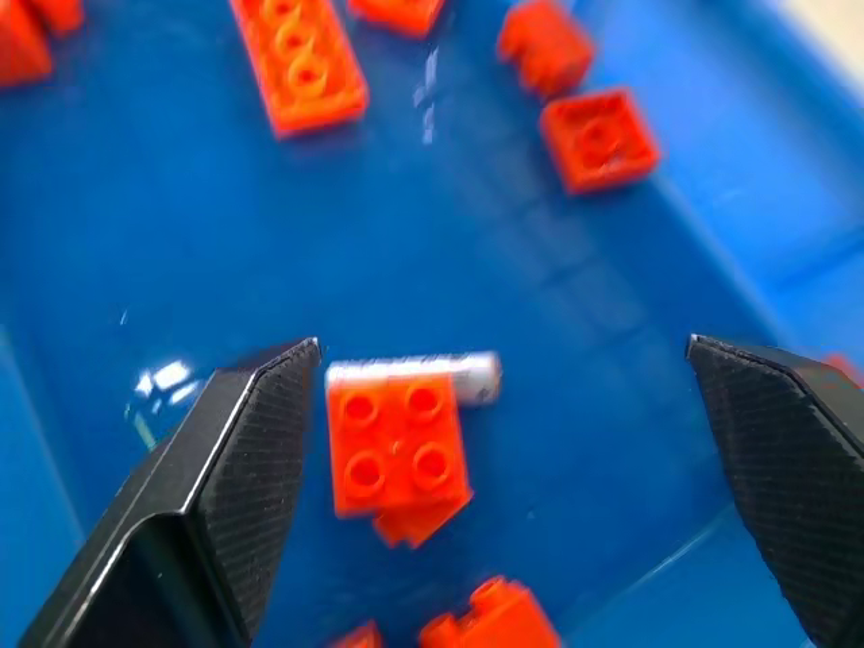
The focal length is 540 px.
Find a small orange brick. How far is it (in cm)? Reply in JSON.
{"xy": [398, 452], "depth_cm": 12.7}
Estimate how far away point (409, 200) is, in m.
0.174
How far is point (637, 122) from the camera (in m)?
0.175
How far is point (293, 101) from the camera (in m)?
0.168
